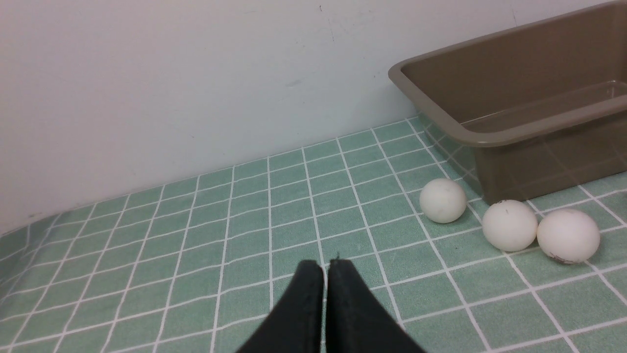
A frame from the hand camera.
<question>Along the viewing direction, how far away is the point at (349, 57)?</question>
<answer>55.1 cm.</answer>
<question>Between the balls at (443, 200) and the point at (416, 315), which is further from where the shot was taken?</question>
<answer>The balls at (443, 200).</answer>
<question>Roughly how far is the point at (46, 219) from the balls at (443, 200) in the actual scene?</question>
<answer>51.7 cm.</answer>
<question>Of the two, the point at (170, 72) and the point at (600, 288), which one is farther back?</question>
<answer>The point at (170, 72).</answer>
<question>For this image, determine the depth of the point at (536, 21).</question>
<answer>51.2 cm.</answer>
